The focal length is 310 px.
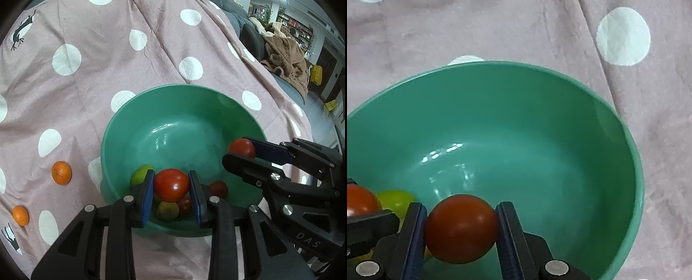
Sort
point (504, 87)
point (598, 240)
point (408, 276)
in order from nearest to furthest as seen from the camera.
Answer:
point (408, 276), point (598, 240), point (504, 87)

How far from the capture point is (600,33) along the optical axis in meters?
0.325

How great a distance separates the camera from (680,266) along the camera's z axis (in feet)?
0.654

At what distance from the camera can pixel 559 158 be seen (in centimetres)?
23.7

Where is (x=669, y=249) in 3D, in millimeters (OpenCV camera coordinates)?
(122, 84, 210)

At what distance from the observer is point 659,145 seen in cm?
27.0

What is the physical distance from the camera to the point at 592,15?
32.8 cm

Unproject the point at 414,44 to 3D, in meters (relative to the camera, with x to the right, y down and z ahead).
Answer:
(-0.128, -0.121, 0.350)

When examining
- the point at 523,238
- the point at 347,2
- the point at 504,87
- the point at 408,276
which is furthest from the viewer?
the point at 347,2

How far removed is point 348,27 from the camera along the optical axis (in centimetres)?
31.4

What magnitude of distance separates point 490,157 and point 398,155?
0.077 metres

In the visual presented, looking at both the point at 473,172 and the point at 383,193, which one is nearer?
the point at 383,193

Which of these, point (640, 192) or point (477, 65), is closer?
point (640, 192)

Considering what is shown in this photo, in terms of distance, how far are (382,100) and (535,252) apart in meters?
0.175

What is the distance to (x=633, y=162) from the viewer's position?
151 mm

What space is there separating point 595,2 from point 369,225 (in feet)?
1.066

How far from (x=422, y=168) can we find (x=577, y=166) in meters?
0.125

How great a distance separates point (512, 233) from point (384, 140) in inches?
6.53

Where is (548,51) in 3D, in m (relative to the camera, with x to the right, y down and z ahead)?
(0.037, -0.103, 0.350)

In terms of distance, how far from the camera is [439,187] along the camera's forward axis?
0.787ft

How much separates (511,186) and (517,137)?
0.041 meters

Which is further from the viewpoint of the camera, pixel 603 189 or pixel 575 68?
pixel 575 68

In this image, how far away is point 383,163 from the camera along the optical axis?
22.6 centimetres
